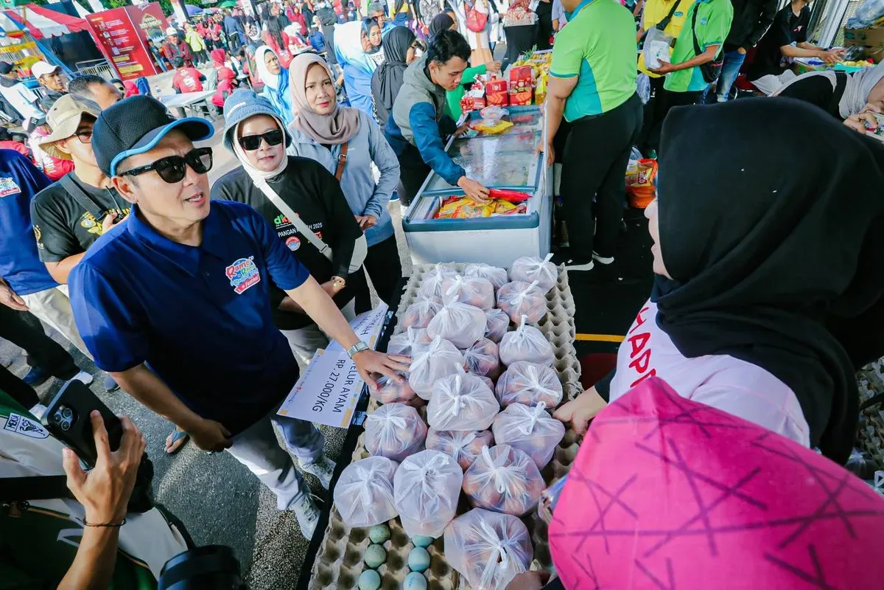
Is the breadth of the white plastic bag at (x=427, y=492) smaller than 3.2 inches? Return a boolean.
false

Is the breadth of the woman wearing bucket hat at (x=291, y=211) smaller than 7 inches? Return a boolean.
false

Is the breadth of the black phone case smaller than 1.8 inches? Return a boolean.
false

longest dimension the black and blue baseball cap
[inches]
9.6 inches

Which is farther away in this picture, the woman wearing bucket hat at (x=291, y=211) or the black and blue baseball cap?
the woman wearing bucket hat

